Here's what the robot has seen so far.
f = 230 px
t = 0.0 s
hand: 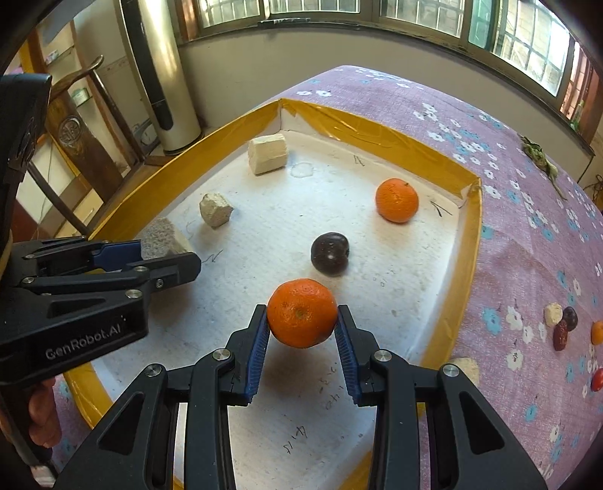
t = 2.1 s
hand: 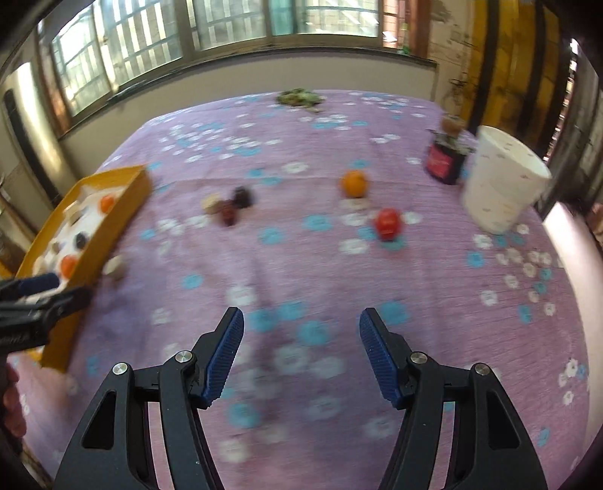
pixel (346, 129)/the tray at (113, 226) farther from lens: Pixel (346, 129).
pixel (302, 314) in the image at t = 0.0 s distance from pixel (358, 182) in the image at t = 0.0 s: 14 centimeters.
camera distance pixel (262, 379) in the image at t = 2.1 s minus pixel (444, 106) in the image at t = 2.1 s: -84 centimeters.
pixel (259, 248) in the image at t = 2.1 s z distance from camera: 21 centimeters.
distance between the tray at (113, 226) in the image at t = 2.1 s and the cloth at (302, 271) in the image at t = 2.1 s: 25 centimeters.
